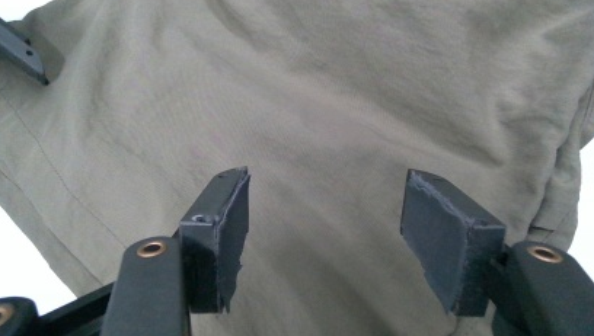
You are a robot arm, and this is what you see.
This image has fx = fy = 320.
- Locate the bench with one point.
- I can't find the bench in this picture.
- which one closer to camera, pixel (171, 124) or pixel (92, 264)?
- The closer one is pixel (92, 264).
